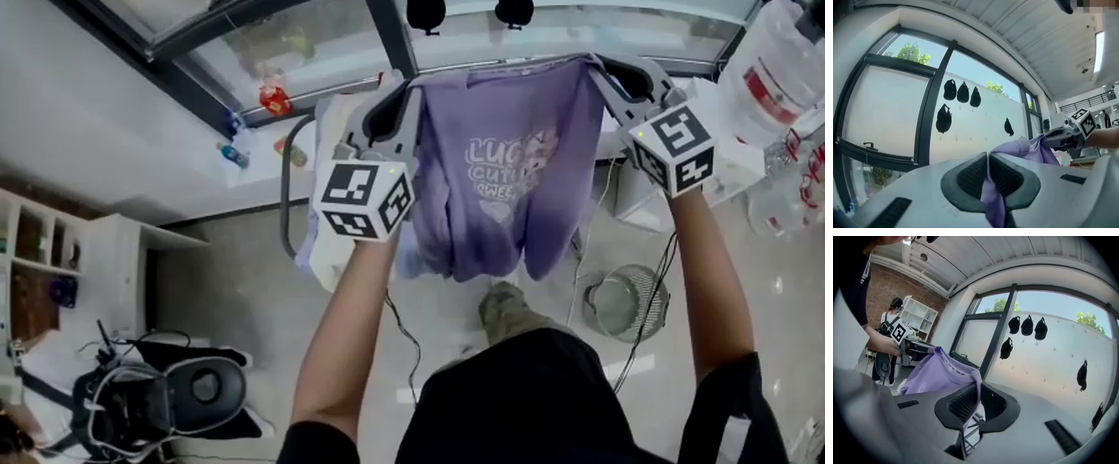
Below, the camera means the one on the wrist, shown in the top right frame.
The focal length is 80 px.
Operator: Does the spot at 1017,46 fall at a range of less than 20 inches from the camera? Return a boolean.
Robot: False
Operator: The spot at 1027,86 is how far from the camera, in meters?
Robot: Roughly 1.748 meters from the viewpoint.
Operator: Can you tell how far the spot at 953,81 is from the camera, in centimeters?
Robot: Roughly 86.0 centimeters from the viewpoint.
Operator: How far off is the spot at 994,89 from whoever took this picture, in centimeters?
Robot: I'd estimate 121.2 centimeters.
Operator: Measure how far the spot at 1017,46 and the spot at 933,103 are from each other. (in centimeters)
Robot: Around 170.1 centimeters, point to point.
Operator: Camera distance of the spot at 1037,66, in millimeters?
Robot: It's about 1408 millimeters away.
